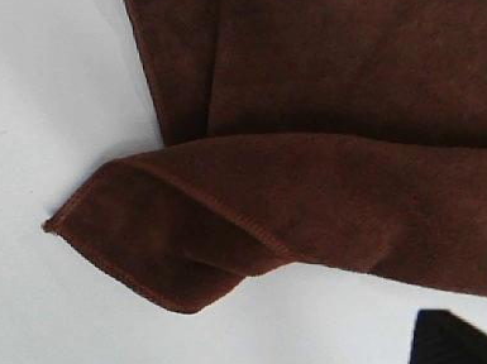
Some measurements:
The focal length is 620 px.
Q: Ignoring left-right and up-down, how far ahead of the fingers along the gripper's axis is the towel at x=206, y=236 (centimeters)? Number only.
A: 15.9
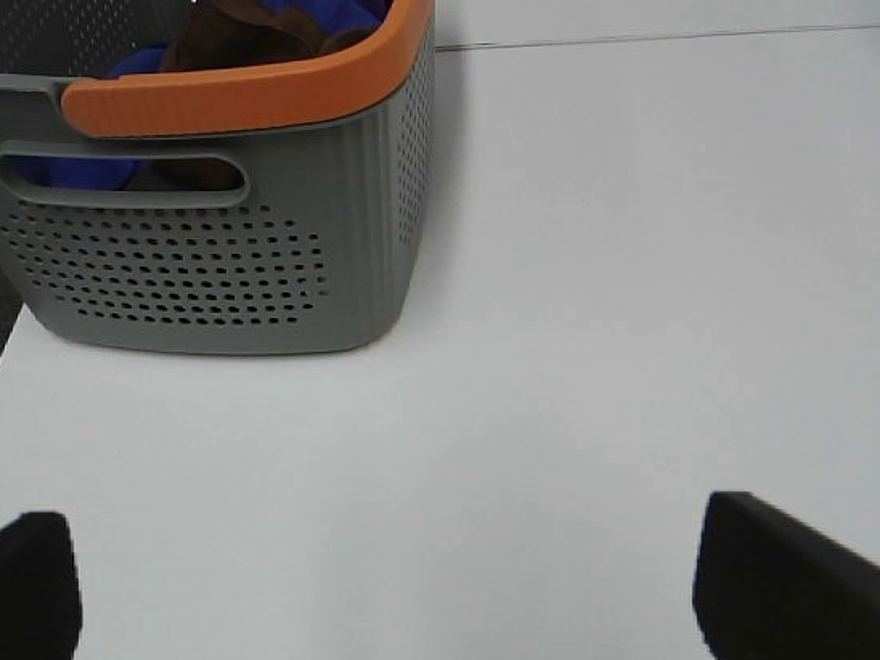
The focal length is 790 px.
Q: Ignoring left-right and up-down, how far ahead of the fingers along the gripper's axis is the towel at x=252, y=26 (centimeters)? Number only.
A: 42.7
